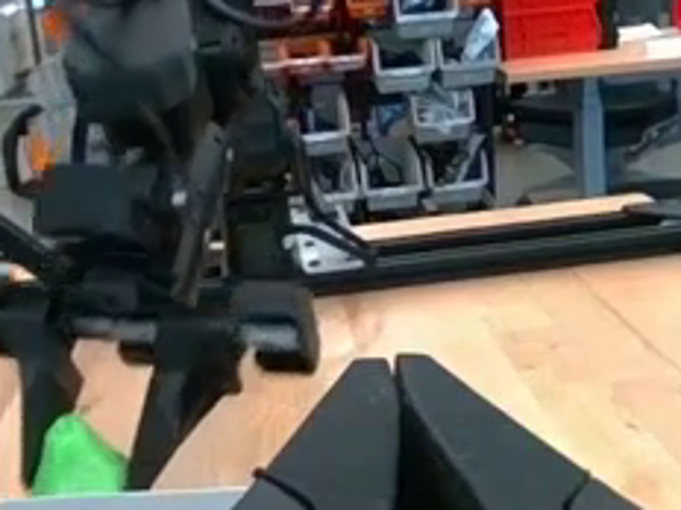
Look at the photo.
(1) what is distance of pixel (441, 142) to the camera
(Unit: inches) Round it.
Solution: Maybe 77in.
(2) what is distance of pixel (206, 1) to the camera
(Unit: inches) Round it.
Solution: Maybe 18in.
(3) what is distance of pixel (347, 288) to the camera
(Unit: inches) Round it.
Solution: Maybe 27in.
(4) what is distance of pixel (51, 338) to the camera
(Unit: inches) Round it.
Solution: Maybe 17in.
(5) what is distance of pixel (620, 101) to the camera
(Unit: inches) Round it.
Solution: Maybe 94in.
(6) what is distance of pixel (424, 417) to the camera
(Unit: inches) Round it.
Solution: Maybe 3in.
